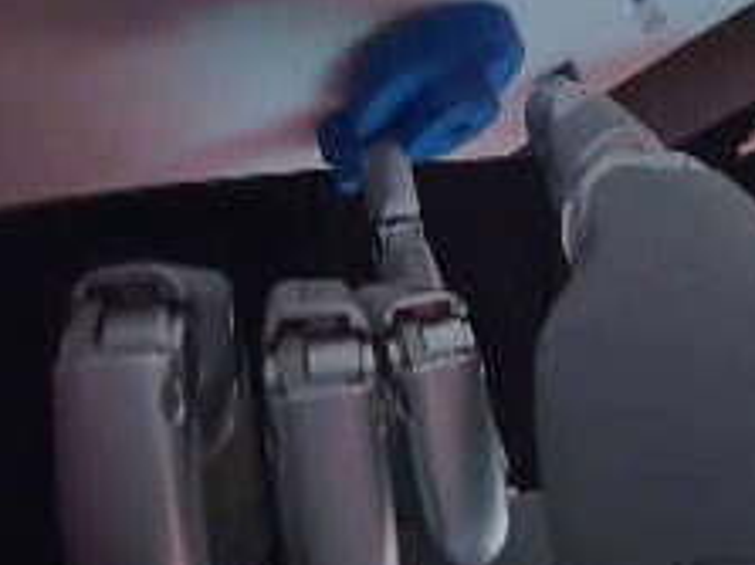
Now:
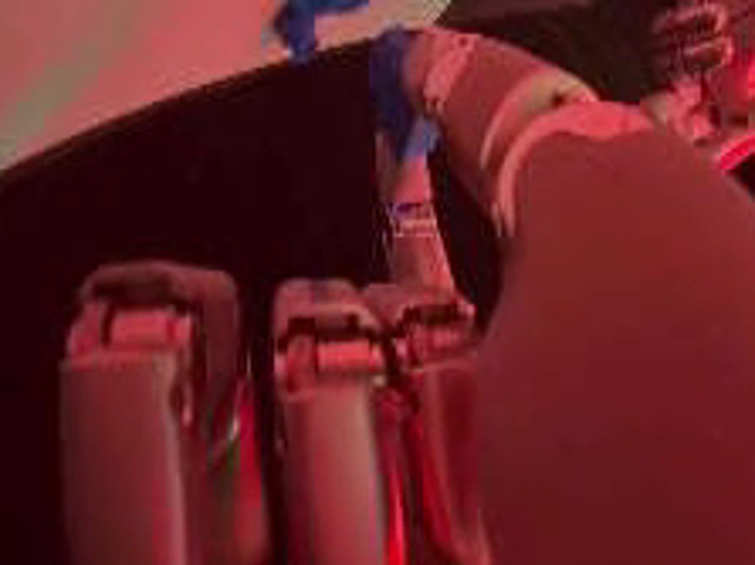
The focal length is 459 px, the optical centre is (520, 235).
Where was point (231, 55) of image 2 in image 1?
[256, 153]
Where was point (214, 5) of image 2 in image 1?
[243, 89]
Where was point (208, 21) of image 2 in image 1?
[230, 108]
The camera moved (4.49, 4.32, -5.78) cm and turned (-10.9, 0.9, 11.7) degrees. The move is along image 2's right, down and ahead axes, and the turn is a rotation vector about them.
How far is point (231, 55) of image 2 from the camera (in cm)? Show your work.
Same point in image 1: (256, 153)
Lens distortion: too large to triangulate
Depth ≈ 20.5 cm
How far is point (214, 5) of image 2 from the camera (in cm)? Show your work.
Same point in image 1: (243, 89)
Lens distortion: too large to triangulate
Depth ≈ 16.5 cm
